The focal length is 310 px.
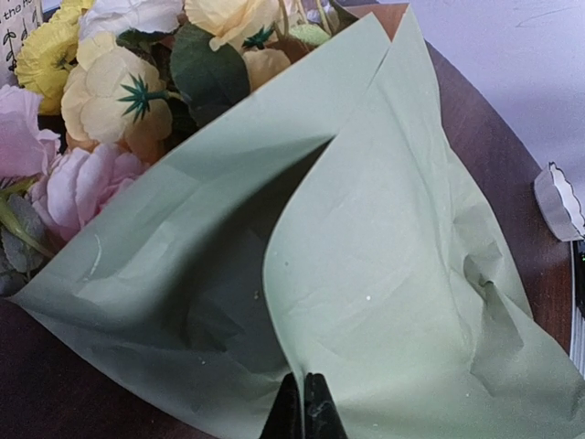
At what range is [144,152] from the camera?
12.4 centimetres

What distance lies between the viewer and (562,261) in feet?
1.198

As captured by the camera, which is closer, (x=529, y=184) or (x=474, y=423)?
(x=474, y=423)

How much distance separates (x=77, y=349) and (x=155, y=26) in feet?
0.518

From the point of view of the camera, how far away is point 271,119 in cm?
8.8

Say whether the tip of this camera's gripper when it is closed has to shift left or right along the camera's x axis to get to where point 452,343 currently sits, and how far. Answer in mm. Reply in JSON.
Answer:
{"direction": "right", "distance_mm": 104}

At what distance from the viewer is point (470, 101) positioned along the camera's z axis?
0.416 meters

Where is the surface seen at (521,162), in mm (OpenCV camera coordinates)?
(377, -113, 422)

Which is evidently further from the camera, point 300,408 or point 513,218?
point 513,218

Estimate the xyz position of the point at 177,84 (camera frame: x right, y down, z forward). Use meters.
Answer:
(-0.051, -0.060, 0.112)

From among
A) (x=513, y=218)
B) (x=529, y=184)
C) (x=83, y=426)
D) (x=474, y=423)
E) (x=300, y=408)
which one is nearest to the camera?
(x=300, y=408)

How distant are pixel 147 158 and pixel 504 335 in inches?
11.06

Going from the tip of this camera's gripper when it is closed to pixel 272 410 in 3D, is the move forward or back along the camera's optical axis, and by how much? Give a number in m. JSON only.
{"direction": "back", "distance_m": 0.023}

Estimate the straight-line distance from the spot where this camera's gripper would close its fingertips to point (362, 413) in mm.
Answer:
72

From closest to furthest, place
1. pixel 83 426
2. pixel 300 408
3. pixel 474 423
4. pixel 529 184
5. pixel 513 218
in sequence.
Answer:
pixel 300 408 → pixel 83 426 → pixel 474 423 → pixel 513 218 → pixel 529 184

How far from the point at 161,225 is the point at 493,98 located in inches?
25.17

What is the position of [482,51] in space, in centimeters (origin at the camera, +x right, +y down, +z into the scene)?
(35.4, -34.4, 45.7)

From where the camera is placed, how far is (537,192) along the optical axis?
388 mm

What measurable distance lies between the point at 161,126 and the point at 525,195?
1.531ft

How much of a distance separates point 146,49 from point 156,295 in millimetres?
120

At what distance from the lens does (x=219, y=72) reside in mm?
116

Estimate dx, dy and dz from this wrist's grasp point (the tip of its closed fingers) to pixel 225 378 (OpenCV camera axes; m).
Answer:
(-0.036, 0.016, 0.035)

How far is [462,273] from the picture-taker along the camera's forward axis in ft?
0.715

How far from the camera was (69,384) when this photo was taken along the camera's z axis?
0.102 metres

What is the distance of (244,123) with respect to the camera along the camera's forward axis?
82mm

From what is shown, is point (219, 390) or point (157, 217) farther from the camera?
point (219, 390)

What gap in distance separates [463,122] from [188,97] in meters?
0.380
